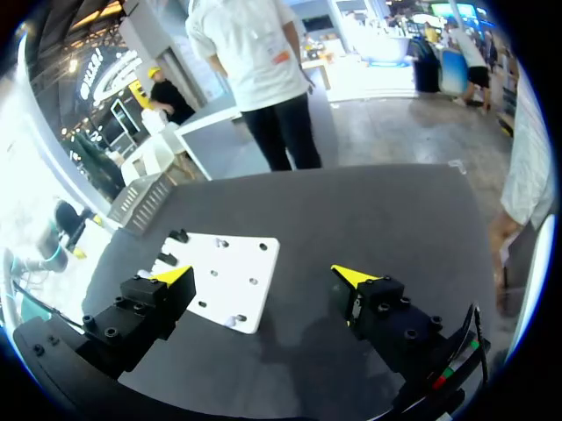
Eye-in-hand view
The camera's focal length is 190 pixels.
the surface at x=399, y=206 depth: 0.25 metres
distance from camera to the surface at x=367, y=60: 2.06 metres
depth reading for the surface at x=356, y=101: 2.07 metres
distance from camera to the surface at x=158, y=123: 2.77 metres
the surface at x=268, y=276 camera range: 0.27 metres
